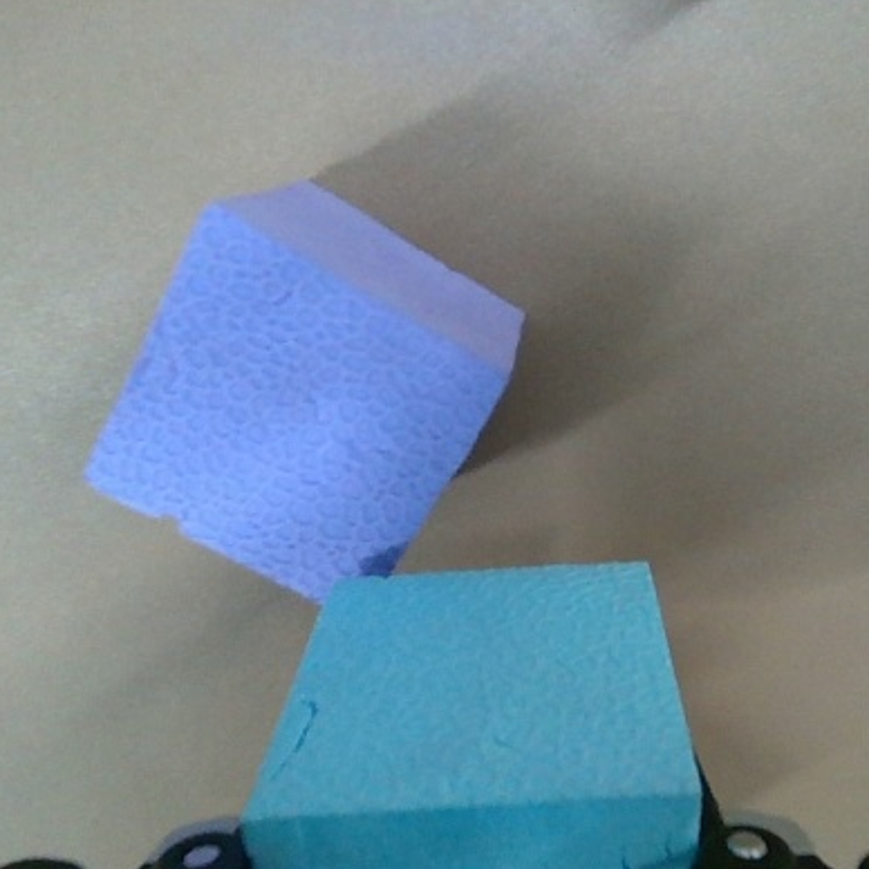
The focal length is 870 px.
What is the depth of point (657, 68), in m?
0.183
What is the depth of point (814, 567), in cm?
22.9
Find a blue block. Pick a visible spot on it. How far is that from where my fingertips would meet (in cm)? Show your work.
Where the fingertips would meet: pixel (496, 760), depth ≈ 16.4 cm
Blue block: pixel (475, 798), depth ≈ 10.9 cm
Ahead = object depth − fingertip depth = 10.9 − 16.4 = -5.5 cm
Right of the fingertips ≈ 0.1 cm
Down from the fingertips ≈ -1.5 cm
Straight-line distance = √(ahead² + right² + down²) = √((-5.5)² + 0.1² + (-1.5)²) = 5.7 cm
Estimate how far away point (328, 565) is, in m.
0.164
